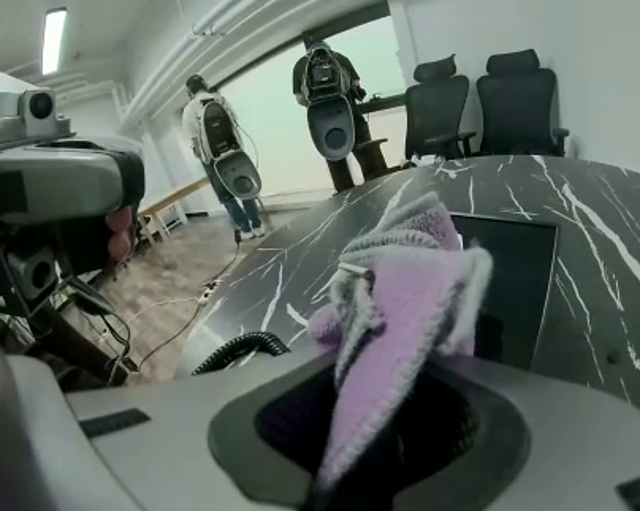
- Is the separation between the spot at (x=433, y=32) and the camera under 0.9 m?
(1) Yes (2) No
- (2)
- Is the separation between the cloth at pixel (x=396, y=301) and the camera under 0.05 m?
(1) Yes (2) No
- (2)
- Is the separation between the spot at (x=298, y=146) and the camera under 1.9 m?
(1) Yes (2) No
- (2)
